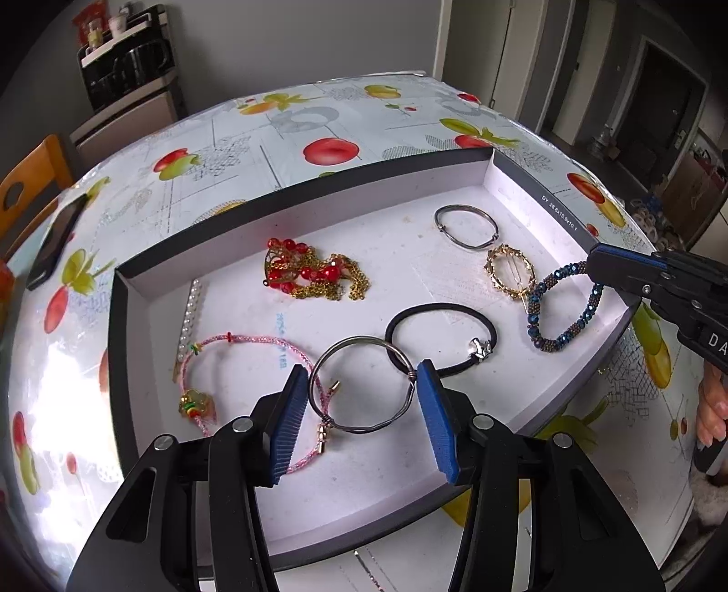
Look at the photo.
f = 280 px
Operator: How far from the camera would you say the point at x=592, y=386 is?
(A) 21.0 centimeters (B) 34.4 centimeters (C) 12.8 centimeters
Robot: (C) 12.8 centimeters
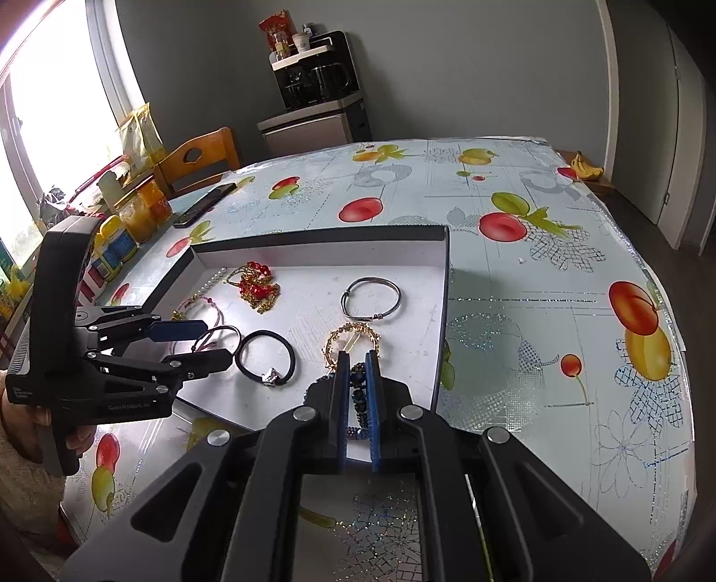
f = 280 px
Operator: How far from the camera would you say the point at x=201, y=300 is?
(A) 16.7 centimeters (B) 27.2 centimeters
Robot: (B) 27.2 centimeters
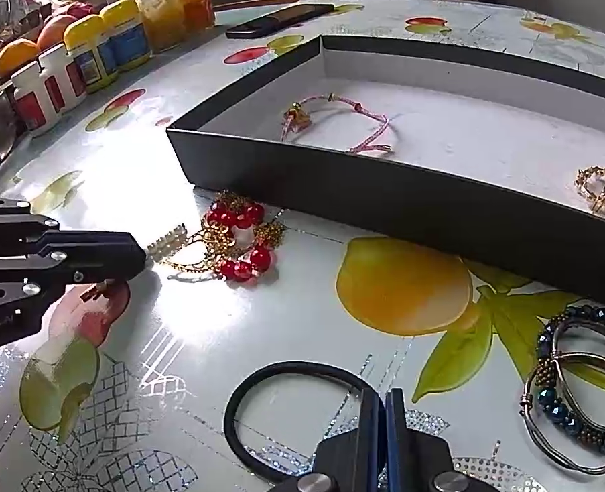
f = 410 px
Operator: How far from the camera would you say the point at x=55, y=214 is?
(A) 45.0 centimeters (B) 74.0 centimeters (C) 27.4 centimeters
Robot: (C) 27.4 centimeters
